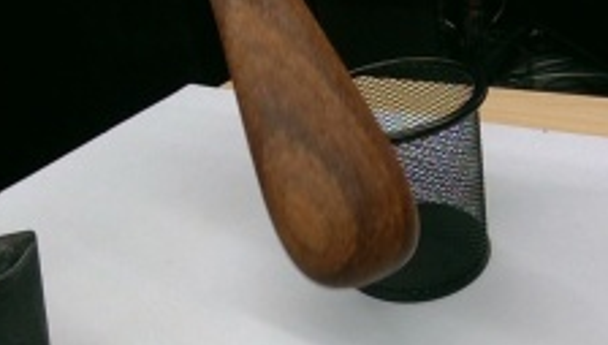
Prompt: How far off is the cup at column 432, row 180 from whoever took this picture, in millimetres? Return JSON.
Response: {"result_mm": 268}

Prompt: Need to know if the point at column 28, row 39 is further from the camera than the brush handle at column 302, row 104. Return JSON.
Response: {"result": true}

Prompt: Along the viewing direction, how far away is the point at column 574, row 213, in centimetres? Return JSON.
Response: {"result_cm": 33.5}

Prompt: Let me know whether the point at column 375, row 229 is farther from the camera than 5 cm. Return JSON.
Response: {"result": true}

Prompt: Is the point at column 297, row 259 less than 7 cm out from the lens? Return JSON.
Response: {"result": false}

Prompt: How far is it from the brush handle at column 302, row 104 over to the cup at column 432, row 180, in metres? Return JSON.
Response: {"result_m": 0.157}

